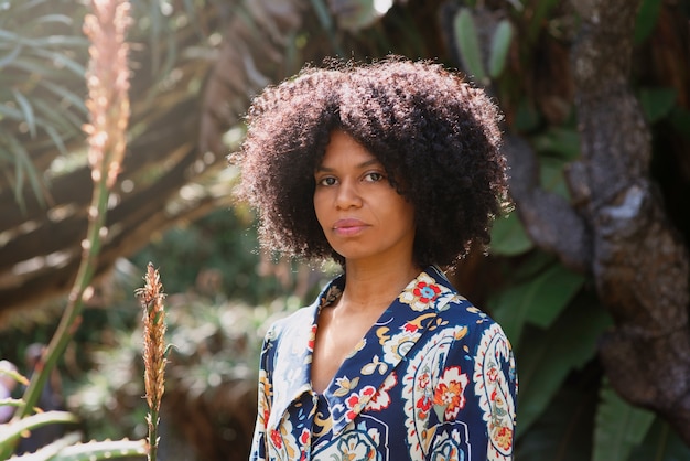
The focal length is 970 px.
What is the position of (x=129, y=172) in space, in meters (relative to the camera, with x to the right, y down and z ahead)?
(-1.15, -0.31, 5.17)

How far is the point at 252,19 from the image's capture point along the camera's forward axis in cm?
457

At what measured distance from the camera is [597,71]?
10.1ft

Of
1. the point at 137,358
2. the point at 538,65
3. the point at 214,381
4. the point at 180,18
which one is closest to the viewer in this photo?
the point at 538,65

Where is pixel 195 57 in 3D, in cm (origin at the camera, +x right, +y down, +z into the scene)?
(-79, -92, 513)

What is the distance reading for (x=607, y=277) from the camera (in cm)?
300

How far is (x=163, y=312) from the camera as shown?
1180mm

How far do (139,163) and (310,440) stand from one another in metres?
3.69

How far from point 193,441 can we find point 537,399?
3487 millimetres

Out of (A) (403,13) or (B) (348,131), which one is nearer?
(B) (348,131)

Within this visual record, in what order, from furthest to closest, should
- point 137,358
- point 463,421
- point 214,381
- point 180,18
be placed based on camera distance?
1. point 137,358
2. point 214,381
3. point 180,18
4. point 463,421

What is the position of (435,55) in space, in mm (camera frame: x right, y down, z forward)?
(439, -843, 4660)

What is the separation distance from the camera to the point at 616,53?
3082mm

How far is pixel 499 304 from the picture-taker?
13.6 ft

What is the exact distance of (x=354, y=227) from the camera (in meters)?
1.76

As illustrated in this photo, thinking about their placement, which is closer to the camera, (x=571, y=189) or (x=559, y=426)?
(x=571, y=189)

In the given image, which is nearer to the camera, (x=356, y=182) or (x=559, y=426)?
(x=356, y=182)

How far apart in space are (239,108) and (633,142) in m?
2.17

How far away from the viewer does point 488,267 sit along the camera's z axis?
184 inches

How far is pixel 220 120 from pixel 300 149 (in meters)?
2.84

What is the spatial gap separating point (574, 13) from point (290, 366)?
2.12 metres

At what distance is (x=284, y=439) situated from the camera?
175 centimetres

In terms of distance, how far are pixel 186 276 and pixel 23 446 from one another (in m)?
6.56
